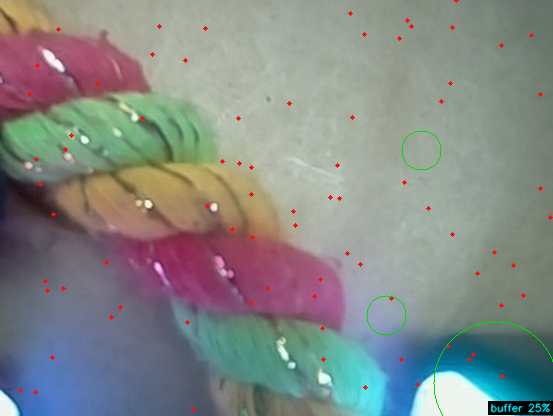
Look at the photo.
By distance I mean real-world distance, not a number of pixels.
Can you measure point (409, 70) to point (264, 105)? 0.9 inches.
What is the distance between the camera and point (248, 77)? 3.2 inches.
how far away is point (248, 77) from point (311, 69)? 0.4 inches.
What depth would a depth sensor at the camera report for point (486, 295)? 3.4 inches.
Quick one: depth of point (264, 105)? 3.2 inches.
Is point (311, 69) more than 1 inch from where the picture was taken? Yep.
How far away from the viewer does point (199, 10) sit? 3.1 inches.
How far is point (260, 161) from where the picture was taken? 3.2 inches.
